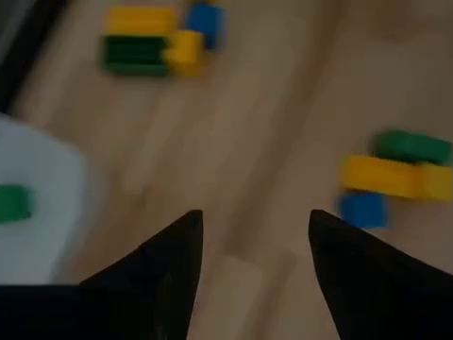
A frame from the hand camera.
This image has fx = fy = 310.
Question: To make the green block located at (2,201) bump the blue cube located at (363,206) by a sideways shove, should the shove go rightward or leftward, as the camera sees it?
Answer: rightward

Question: With the camera held level facing south, which way from centre lies the blue cube located at (363,206), east or west?
Answer: west

Question: If the green block located at (2,201) slid a bit leftward in the camera's view, would the room between it and the gripper become smaller or larger?
Answer: larger

